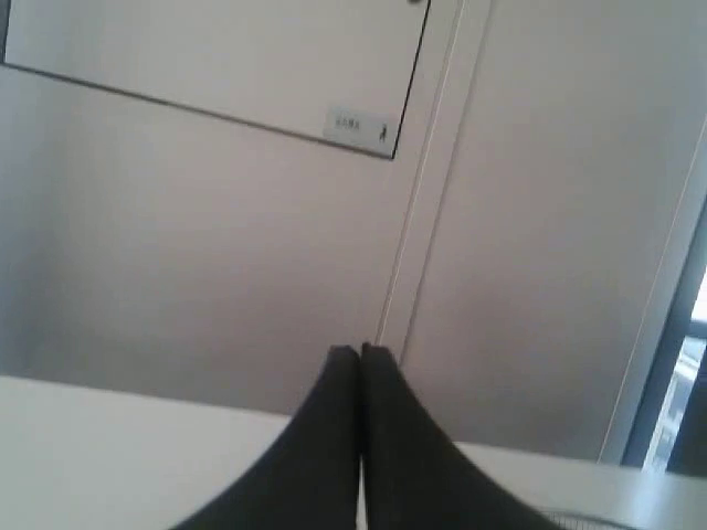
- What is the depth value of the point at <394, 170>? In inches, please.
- about 41 in
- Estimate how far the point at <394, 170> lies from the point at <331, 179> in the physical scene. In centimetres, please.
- about 12 cm
